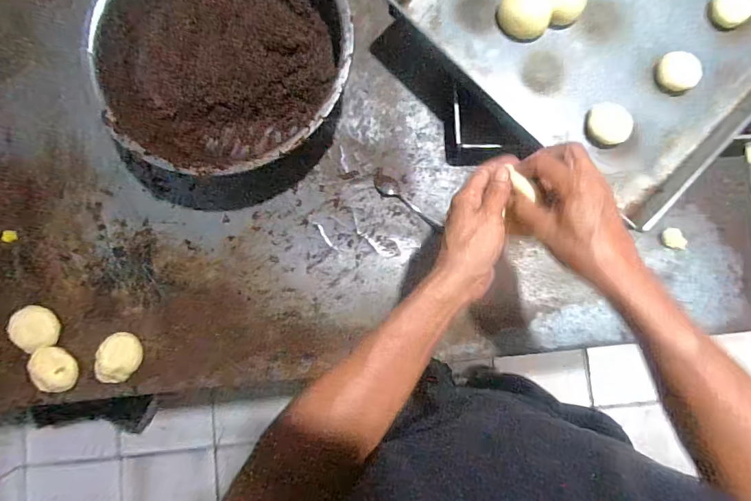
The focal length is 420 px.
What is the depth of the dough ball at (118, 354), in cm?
61.2
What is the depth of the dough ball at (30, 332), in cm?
59.7
